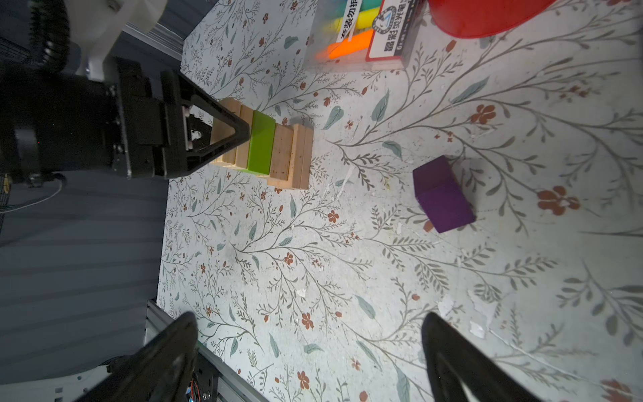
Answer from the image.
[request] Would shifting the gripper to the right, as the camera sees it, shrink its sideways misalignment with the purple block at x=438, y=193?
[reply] Yes
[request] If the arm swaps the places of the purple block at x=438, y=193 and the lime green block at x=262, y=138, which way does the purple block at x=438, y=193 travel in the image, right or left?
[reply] Left
